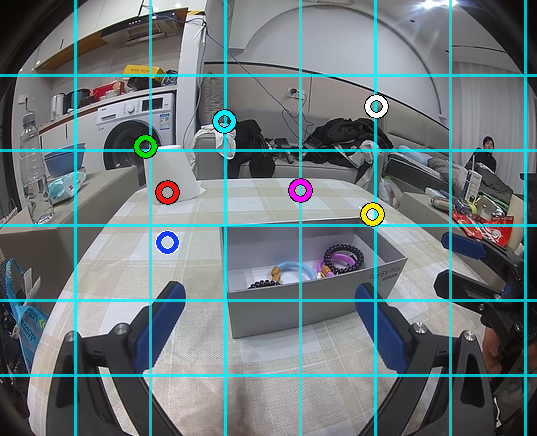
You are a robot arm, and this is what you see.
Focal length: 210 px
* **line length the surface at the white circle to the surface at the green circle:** 90.7in
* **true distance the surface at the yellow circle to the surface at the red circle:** 18.0in
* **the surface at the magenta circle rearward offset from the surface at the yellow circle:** 4.0in
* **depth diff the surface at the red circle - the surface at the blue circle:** 4.4in
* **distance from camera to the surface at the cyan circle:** 53.1in
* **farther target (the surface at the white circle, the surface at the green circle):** The surface at the white circle
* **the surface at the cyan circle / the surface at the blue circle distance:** 52.8in
